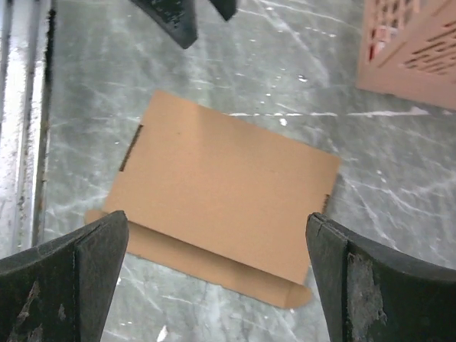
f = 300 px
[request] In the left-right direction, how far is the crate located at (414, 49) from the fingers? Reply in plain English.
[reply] Should be 17.9 cm right.
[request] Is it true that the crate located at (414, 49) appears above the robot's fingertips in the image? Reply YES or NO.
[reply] YES.
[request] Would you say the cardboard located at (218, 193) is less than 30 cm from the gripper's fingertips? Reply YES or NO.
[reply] YES.
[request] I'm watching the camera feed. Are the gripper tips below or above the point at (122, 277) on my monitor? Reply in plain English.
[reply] In the shot, the gripper tips are above the point at (122, 277).
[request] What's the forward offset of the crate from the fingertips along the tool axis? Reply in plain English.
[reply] 19.5 cm ahead.
